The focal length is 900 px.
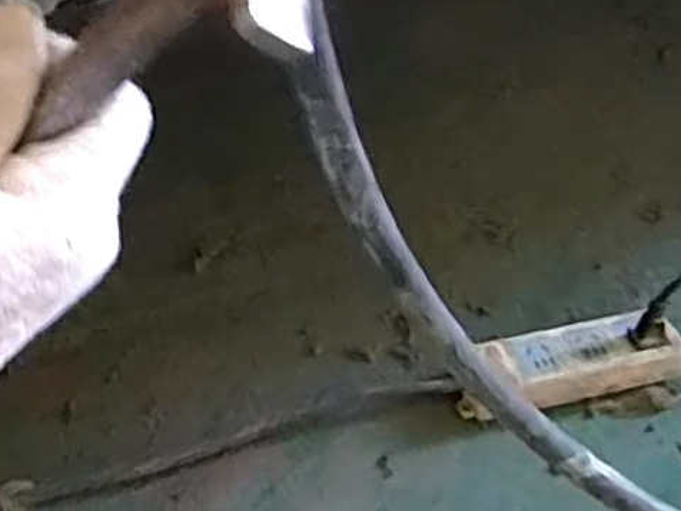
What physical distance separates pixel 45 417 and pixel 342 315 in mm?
262

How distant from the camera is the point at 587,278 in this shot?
0.83 meters

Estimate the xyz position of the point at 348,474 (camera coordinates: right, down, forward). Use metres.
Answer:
(0.003, 0.164, 0.705)

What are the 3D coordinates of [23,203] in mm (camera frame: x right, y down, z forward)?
(-98, -16, 268)

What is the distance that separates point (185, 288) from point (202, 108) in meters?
0.17

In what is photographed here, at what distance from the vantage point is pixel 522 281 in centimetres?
82.7

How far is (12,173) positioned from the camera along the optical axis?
0.885 feet

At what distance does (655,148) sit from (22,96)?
2.562 feet

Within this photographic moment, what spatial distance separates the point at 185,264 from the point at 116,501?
0.23 m

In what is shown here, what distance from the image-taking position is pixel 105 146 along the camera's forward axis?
280 millimetres

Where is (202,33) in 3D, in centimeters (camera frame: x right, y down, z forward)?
(-13.1, -20.9, 81.8)

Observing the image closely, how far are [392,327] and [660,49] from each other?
47.8 cm

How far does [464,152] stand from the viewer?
0.92 metres

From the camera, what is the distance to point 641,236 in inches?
34.23

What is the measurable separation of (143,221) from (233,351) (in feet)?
0.52

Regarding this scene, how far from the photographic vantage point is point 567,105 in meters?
0.97

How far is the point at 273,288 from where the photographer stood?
80.7 cm

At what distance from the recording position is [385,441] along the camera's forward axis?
72.0cm
